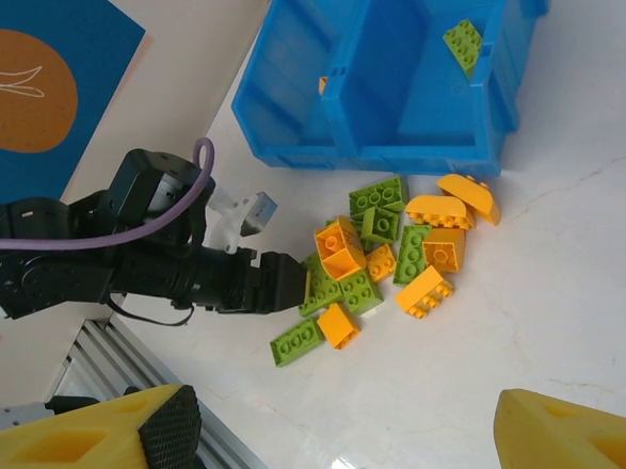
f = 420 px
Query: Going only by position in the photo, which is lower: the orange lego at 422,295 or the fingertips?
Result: the fingertips
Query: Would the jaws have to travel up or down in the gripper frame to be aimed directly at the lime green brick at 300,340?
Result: down
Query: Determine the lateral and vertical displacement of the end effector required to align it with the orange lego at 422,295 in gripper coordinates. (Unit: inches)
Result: right by 2.8 inches; down by 5.1 inches
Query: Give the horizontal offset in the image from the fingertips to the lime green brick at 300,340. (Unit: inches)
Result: left by 1.9 inches
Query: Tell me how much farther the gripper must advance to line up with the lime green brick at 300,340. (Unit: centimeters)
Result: 30.5 centimeters
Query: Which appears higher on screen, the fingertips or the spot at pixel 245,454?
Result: the fingertips
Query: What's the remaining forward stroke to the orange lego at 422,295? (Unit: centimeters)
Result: 25.5 centimeters
